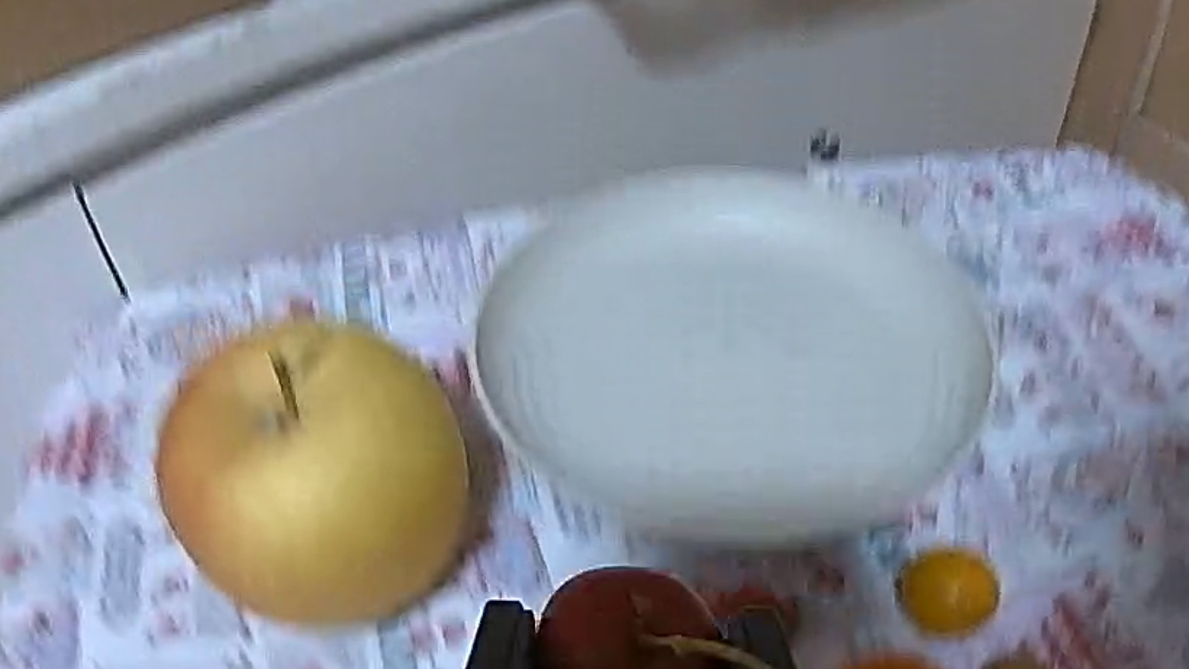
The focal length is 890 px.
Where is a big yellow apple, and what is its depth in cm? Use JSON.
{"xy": [313, 469], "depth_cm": 21.9}
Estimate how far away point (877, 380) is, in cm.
33.1
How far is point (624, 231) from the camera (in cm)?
37.5
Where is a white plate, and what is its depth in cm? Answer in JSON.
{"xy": [724, 357], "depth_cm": 34.0}
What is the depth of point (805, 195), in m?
0.38
